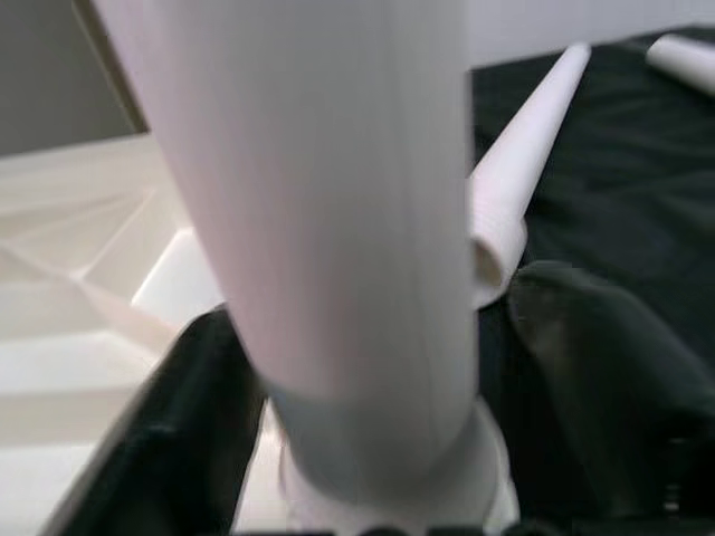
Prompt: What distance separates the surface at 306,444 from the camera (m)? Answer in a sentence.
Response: The distance between the lens and the surface at 306,444 is 0.070 metres.

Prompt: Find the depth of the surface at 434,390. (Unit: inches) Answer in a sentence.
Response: The camera is separated from the surface at 434,390 by 2.5 inches.

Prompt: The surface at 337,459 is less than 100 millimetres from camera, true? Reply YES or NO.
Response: YES

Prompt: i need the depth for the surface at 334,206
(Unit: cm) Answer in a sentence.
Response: The distance from the camera to the surface at 334,206 is 4.9 centimetres.

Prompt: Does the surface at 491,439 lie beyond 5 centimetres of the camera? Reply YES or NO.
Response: YES

